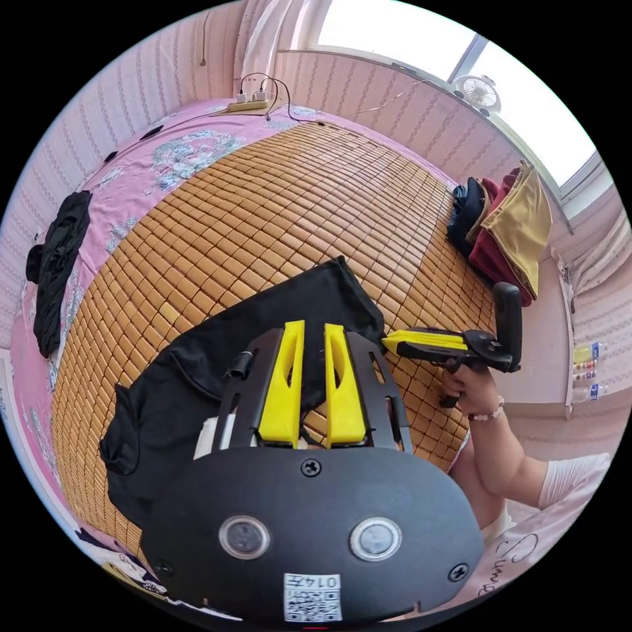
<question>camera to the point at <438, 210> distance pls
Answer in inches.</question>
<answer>I'd estimate 16.5 inches.</answer>
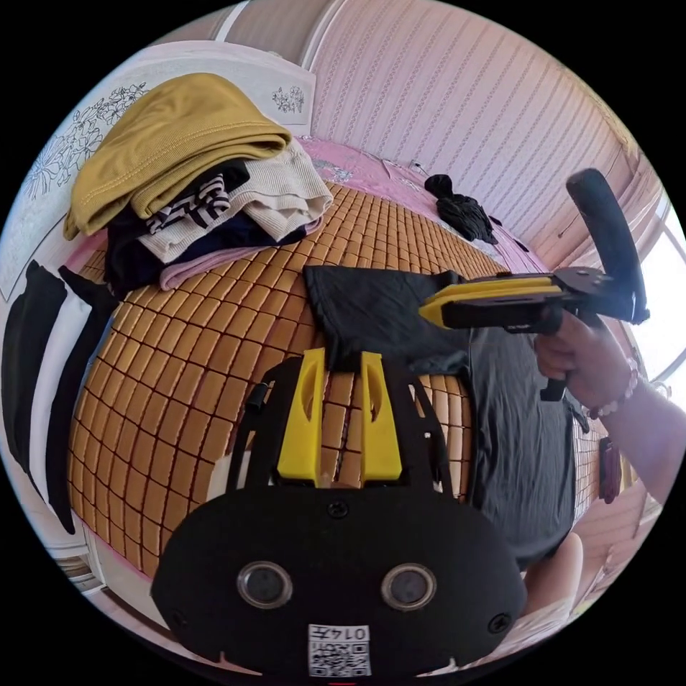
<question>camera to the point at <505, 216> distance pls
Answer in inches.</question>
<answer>I'd estimate 48.1 inches.</answer>
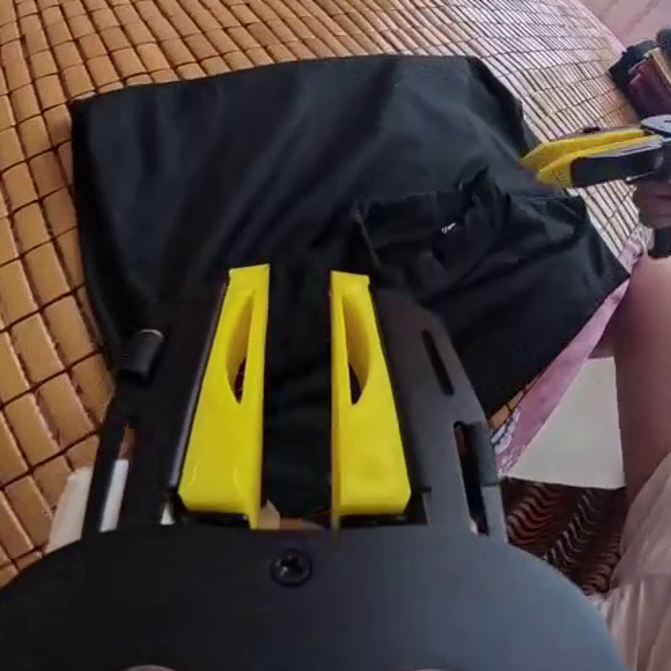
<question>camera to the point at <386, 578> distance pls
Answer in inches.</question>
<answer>I'd estimate 2.0 inches.</answer>
